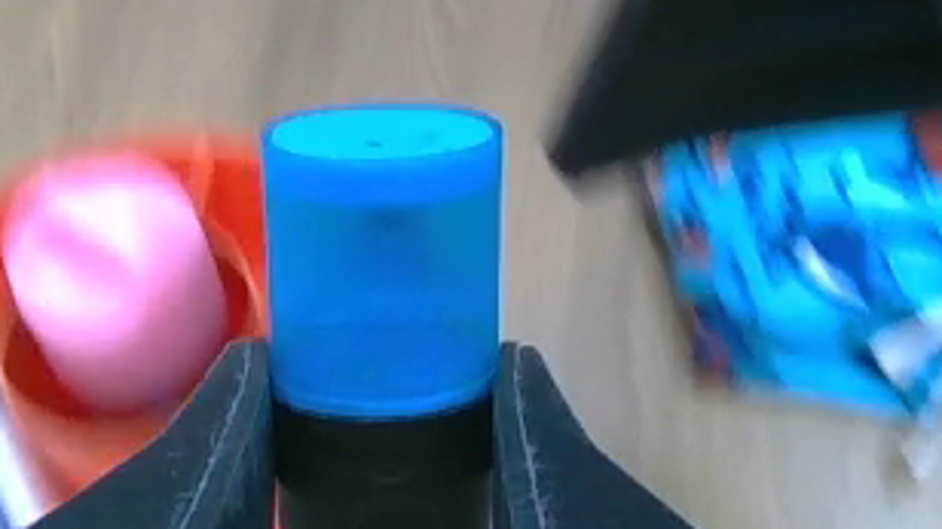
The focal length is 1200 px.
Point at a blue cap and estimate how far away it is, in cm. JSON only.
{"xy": [380, 191], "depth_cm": 12.1}
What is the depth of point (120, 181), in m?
0.27
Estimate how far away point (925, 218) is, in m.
0.39
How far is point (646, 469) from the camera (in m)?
0.39
